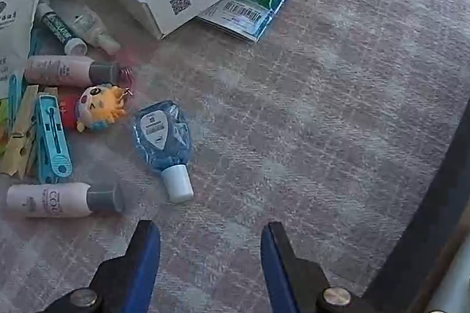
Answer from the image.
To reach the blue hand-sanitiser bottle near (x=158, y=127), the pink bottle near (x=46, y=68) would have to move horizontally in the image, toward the right.
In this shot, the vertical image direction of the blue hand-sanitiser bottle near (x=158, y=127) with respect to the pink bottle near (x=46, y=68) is down.
